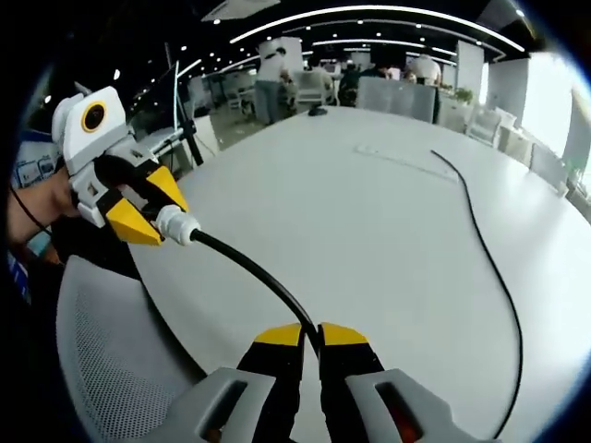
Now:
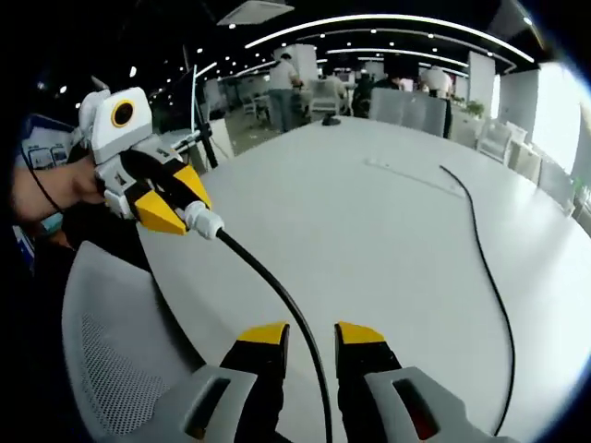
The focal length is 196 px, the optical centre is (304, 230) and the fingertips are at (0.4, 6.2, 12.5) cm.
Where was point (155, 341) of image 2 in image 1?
[150, 349]
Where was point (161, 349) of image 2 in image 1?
[157, 357]
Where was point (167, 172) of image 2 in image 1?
[140, 175]
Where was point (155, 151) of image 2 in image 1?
[129, 154]
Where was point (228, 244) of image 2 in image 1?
[209, 245]
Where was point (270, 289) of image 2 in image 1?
[262, 285]
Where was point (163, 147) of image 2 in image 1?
[138, 148]
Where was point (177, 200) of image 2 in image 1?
[151, 206]
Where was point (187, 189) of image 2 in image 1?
[161, 193]
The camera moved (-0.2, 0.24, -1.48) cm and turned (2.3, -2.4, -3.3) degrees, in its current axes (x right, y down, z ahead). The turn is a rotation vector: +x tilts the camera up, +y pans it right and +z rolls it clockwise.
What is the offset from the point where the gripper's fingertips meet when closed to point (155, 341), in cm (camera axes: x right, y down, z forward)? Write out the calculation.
In image 1: (150, 349)
Lens distortion: too large to triangulate
Depth ≈ 18.0 cm
Right of the camera ≈ -20.8 cm
Down from the camera ≈ 15.5 cm
Offset = (right, down, depth) - fingertips = (-20.8, 15.5, 18.0) - (0.4, 6.2, 12.5) = (-21.2, 9.3, 5.5) cm
Between the fingers? no
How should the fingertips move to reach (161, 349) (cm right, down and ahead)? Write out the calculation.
In image 1: (157, 357)
Lens distortion: too large to triangulate
Depth ≈ 17.5 cm
Right of the camera ≈ -19.5 cm
Down from the camera ≈ 16.3 cm
Offset = (right, down, depth) - fingertips = (-19.5, 16.3, 17.5) - (0.4, 6.2, 12.5) = (-19.9, 10.1, 5.0) cm
Between the fingers? no
